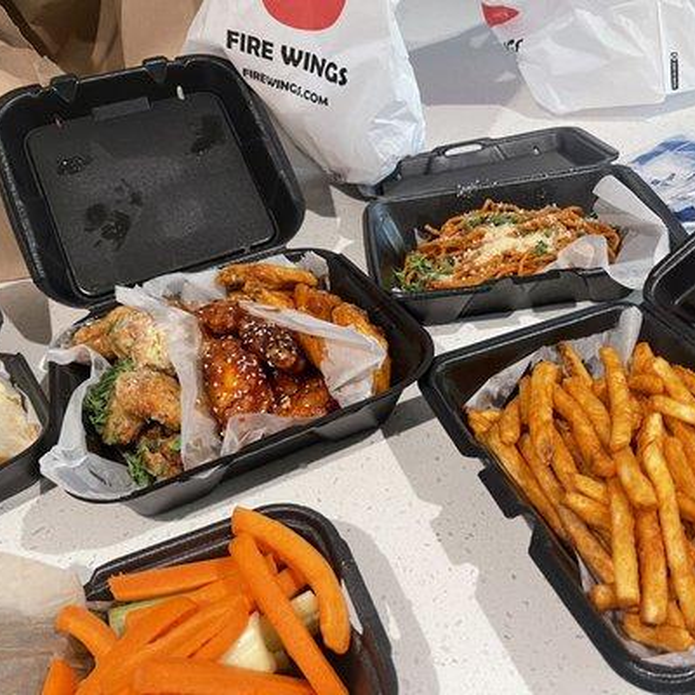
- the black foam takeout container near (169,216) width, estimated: 243 mm
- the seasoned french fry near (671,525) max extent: 110 mm
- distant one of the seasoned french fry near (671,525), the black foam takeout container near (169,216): the black foam takeout container
